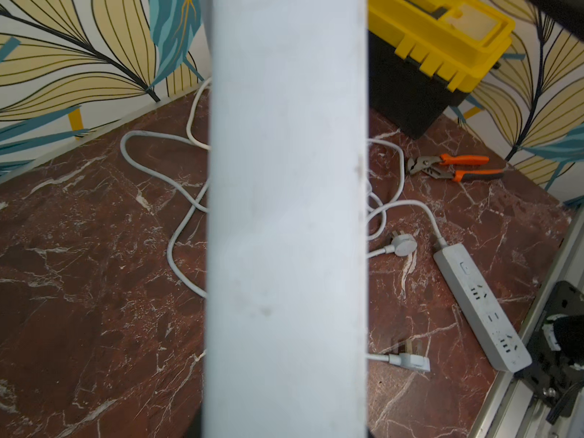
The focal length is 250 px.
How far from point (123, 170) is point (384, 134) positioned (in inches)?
20.61

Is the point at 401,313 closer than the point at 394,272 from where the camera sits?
Yes

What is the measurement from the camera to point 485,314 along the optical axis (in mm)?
389

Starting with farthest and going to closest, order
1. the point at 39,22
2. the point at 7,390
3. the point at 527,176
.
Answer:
the point at 527,176 > the point at 39,22 > the point at 7,390

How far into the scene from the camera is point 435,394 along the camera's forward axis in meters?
0.36

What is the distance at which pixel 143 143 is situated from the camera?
0.43m

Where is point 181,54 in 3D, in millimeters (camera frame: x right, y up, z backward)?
(-225, 314, -482)

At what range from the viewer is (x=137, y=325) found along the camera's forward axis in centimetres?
31.9

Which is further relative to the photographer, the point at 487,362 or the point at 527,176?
the point at 527,176

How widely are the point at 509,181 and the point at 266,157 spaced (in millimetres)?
692

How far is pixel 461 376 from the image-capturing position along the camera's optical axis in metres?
0.37

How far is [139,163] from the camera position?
0.42 metres

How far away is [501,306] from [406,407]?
23.3cm

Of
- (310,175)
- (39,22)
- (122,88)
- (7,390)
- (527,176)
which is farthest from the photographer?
(527,176)

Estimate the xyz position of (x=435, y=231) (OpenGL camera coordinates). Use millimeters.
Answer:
(251, -21, -452)

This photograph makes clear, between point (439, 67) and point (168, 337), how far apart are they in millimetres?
578

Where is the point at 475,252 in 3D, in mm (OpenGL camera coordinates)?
(327, -56, -466)

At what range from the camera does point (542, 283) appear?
0.46m

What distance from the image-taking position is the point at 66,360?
289 mm

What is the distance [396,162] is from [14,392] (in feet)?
2.20

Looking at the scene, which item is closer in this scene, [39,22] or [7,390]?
[7,390]

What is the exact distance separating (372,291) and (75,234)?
0.47m

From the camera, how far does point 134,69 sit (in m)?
0.43
